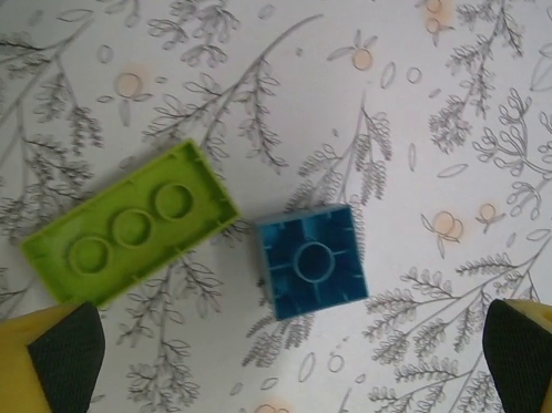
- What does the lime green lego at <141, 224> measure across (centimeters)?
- About 3.2 centimeters
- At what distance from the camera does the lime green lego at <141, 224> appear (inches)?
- About 5.8 inches
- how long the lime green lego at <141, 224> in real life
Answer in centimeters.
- About 6.4 centimeters
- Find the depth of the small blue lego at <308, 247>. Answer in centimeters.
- About 14.9 centimeters
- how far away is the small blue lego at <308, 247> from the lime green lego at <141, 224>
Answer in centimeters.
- About 5.8 centimeters
